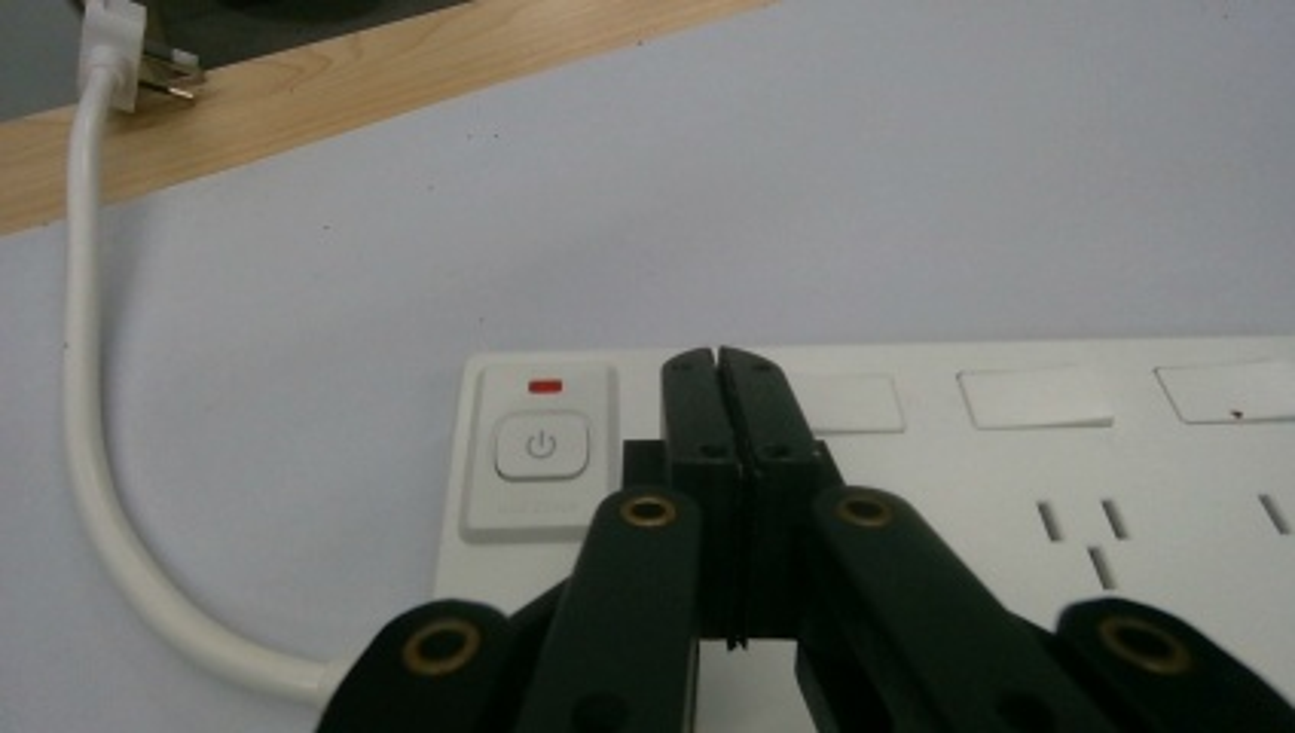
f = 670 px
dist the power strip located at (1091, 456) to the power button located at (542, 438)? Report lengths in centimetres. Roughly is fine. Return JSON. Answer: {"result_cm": 11}
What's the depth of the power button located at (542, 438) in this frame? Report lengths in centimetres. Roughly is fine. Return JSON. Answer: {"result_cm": 13}
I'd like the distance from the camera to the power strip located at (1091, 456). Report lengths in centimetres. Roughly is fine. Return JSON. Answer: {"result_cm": 13}
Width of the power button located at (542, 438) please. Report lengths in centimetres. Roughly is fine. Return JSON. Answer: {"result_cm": 2}
